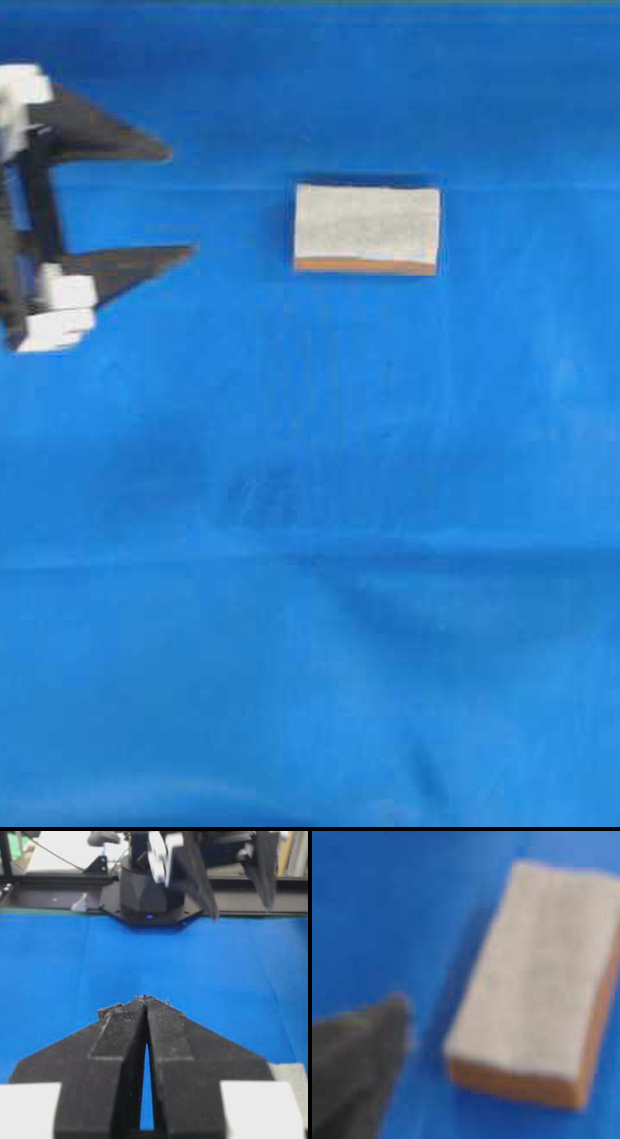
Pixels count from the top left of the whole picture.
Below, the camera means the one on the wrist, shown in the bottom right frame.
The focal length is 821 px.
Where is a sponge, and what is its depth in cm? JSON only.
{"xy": [543, 985], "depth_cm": 33.7}
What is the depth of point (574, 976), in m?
0.337
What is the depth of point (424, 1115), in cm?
34.6
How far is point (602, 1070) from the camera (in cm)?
34.9
